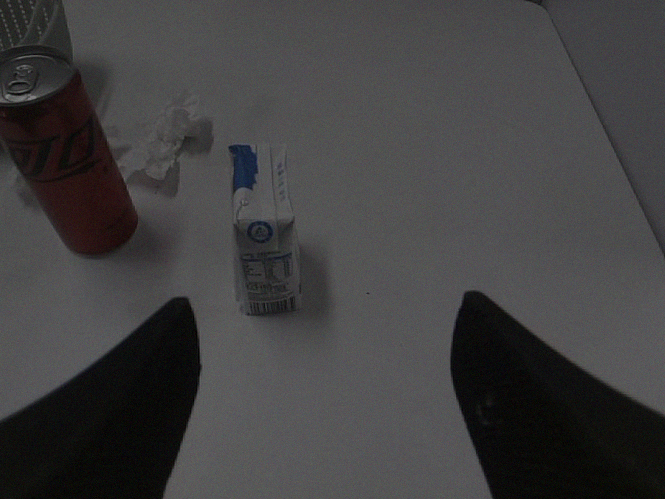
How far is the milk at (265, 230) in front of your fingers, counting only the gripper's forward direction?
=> 15.8 centimetres
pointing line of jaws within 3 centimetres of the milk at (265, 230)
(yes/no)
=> no
